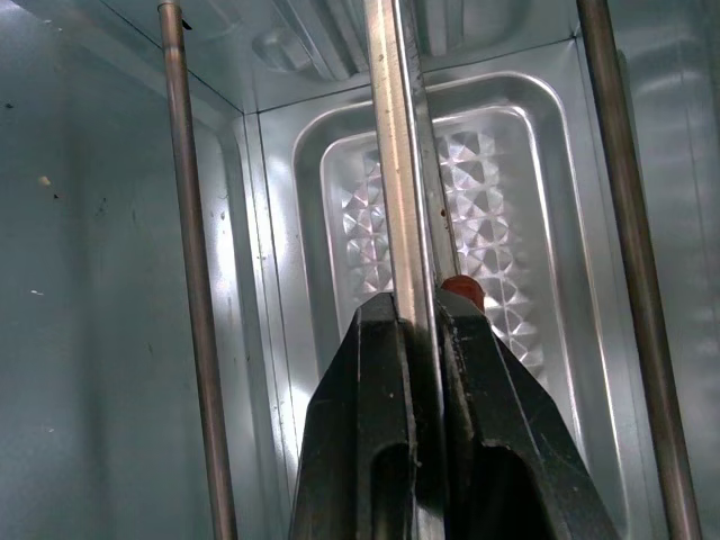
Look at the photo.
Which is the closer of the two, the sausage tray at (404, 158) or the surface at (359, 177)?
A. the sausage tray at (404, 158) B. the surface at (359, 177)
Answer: A
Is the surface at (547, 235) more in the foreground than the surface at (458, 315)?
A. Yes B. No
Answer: B
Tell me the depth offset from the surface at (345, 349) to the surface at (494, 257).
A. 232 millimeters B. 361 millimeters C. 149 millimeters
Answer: C
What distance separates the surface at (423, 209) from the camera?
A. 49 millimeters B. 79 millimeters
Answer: B
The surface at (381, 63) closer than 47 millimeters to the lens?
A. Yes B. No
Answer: B
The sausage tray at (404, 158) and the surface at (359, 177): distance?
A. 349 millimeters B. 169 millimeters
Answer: B
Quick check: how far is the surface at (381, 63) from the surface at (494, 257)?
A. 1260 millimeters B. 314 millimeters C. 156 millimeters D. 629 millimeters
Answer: C
